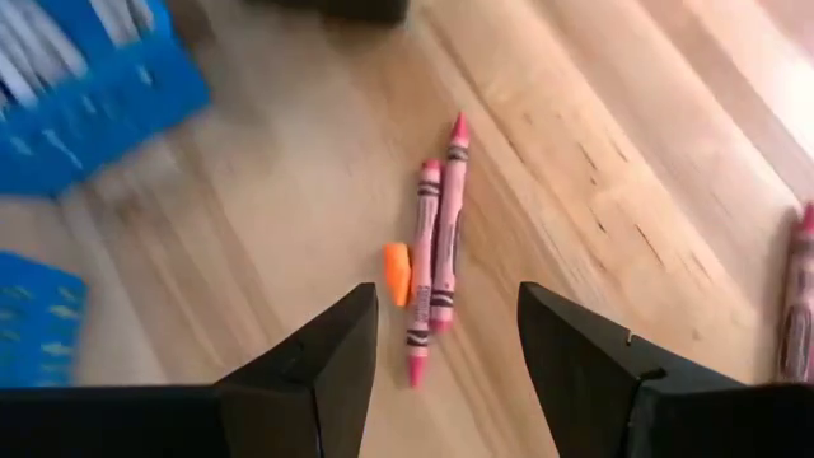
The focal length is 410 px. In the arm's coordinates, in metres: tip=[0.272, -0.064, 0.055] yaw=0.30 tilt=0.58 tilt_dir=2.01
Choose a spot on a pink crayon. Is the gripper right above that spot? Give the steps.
Pink crayon: at (441, 300)
Spot straight below the gripper: (453, 305)
Gap right in the picture: about -0.005 m
Gap up in the picture: about 0.001 m
Picture right, in the arm's axes = (cos(yaw), sin(yaw)) = (cos(0.30), sin(0.30)) = (0.955, 0.296)
Picture up, in the arm's axes = (-sin(yaw), cos(yaw)) = (-0.296, 0.955)
Move = gap right * picture right + gap up * picture up = -0.005 * (0.955, 0.296) + 0.001 * (-0.296, 0.955) = (-0.005, -0.001) m
Target = tip + move = (0.272, -0.064) + (-0.005, -0.001) = (0.267, -0.065) m
Length of the move = sqrt((-0.005)^2 + (-0.001)^2) = 0.005 m
Lined up (within 0.02 m)? 0.005 < 0.02, so yes
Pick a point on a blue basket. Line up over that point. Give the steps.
Blue basket: at (106, 110)
Spot straight below the gripper: (453, 305)
Gap right in the picture: about -0.125 m
Gap up in the picture: about 0.067 m
Picture right, in the arm's axes = (cos(yaw), sin(yaw)) = (cos(0.30), sin(0.30)) = (0.955, 0.296)
Picture up, in the arm's axes = (-sin(yaw), cos(yaw)) = (-0.296, 0.955)
Move = gap right * picture right + gap up * picture up = -0.125 * (0.955, 0.296) + 0.067 * (-0.296, 0.955) = (-0.139, 0.027) m
Target = tip + move = (0.272, -0.064) + (-0.139, 0.027) = (0.133, -0.037) m
Length of the move = sqrt((-0.139)^2 + 0.027^2) = 0.142 m
Lined up to begin with (within 0.02 m)? 0.142 >= 0.02, so no
